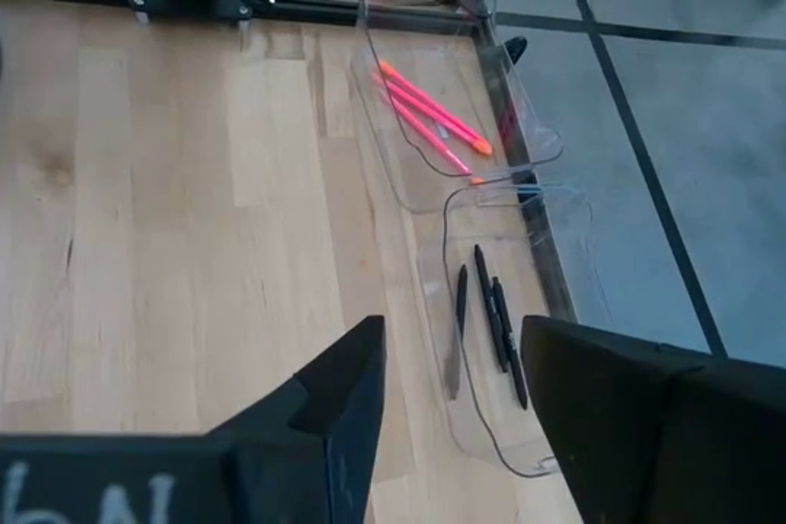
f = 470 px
1. How far forward until the jaws are level with the black pen at <498, 288>? No need to be exact. Don't use digits.
forty centimetres
2. How much lateral travel brings the tool tip in line with the black pen at <498, 288>? No need to be exact. Don't use digits.
right nine centimetres
